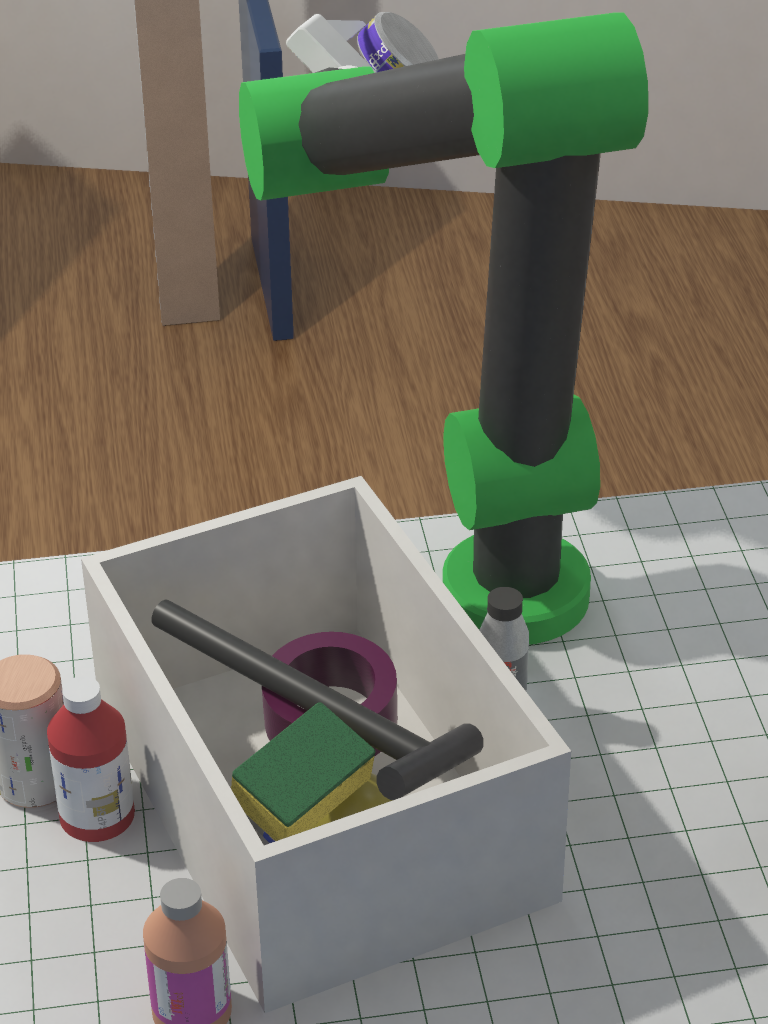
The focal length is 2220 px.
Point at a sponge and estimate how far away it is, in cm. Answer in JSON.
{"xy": [302, 773], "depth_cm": 170.7}
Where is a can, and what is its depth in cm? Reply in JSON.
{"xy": [27, 729], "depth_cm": 181.7}
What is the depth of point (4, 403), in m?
3.957
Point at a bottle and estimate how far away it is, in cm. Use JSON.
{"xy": [90, 764], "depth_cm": 179.1}
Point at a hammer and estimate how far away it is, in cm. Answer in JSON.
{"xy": [309, 692], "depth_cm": 177.6}
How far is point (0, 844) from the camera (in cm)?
184.6
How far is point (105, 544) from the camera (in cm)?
364.5
